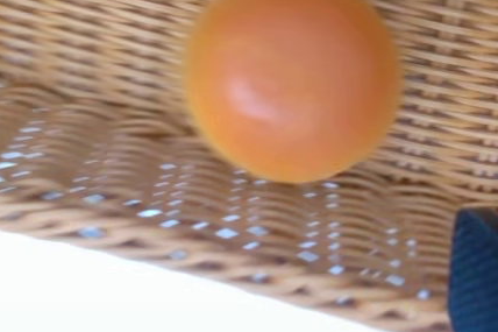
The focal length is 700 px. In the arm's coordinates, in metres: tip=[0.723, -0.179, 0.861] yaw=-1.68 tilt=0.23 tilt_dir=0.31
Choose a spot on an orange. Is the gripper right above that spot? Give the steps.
Orange: at (293, 65)
Where the gripper would land: (225, 110)
Offset right in the picture: about 0.020 m
Offset up in the picture: about 0.015 m
Picture right, in the arm's axes = (cos(yaw), sin(yaw)) = (cos(-1.68), sin(-1.68)) = (-0.109, -0.994)
Picture up, in the arm's axes = (-sin(yaw), cos(yaw)) = (0.994, -0.109)
Move = offset right * picture right + offset up * picture up = 0.020 * (-0.109, -0.994) + 0.015 * (0.994, -0.109) = (0.013, -0.022) m
New position = tip + move = (0.723, -0.179) + (0.013, -0.022) = (0.736, -0.201) m
Length of the move = sqrt(0.013^2 + (-0.022)^2) = 0.026 m
Lined up (within 0.02 m)? 0.026 >= 0.02, so no
